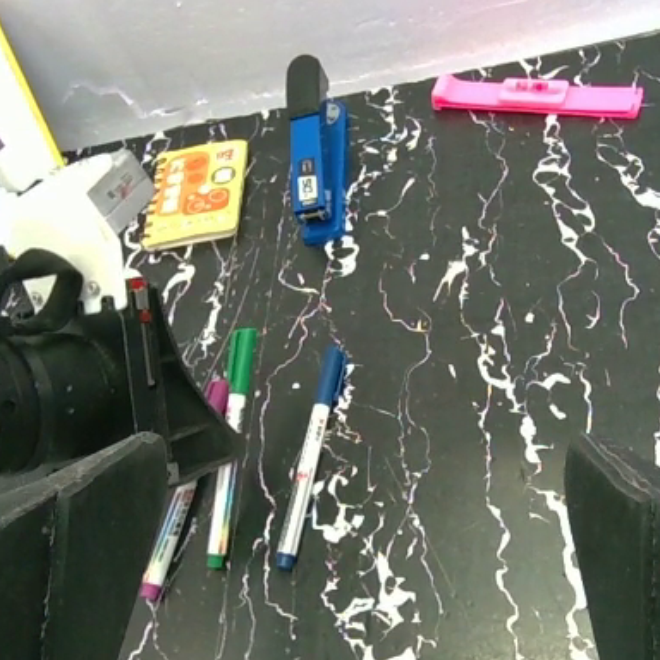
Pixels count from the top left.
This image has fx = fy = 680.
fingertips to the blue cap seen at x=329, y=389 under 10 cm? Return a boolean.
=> False
